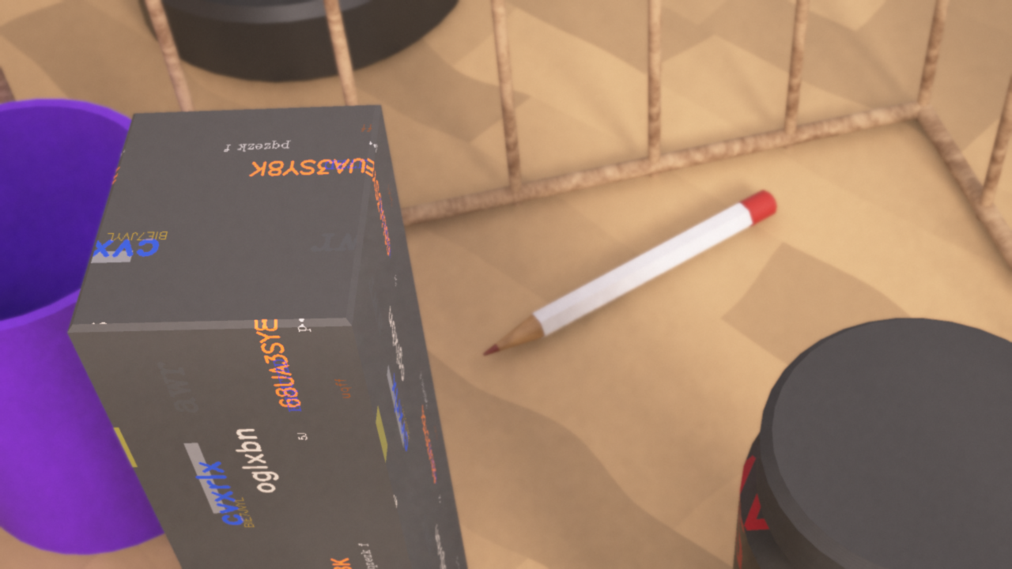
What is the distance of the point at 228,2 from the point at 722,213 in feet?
0.625

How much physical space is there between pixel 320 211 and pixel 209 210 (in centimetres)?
1.7

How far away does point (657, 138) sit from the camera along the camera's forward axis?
464 millimetres

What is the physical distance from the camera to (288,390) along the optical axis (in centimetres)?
20.5

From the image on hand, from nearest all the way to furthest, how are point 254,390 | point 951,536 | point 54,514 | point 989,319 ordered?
point 254,390
point 951,536
point 54,514
point 989,319

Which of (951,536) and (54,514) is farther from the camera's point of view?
(54,514)

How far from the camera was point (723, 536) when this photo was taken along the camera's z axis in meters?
0.386

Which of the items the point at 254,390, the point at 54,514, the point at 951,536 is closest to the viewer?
the point at 254,390

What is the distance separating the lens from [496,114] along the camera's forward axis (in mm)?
505

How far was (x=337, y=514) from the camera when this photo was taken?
230 millimetres

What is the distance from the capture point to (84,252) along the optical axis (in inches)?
16.46

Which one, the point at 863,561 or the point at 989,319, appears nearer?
the point at 863,561

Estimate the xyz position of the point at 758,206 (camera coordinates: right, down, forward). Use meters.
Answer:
(0.081, -0.025, 0.454)

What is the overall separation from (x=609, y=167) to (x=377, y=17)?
0.346ft

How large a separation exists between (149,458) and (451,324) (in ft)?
0.746

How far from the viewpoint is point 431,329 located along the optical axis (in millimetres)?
442

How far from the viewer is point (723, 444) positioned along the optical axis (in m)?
0.406

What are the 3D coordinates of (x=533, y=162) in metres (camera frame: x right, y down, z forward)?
(0.009, -0.042, 0.488)

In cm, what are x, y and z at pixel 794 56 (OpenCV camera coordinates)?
(9.2, -7.2, 45.2)

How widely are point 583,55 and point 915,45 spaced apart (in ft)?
0.391

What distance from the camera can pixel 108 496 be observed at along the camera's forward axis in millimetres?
379

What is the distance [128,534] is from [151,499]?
17.5cm
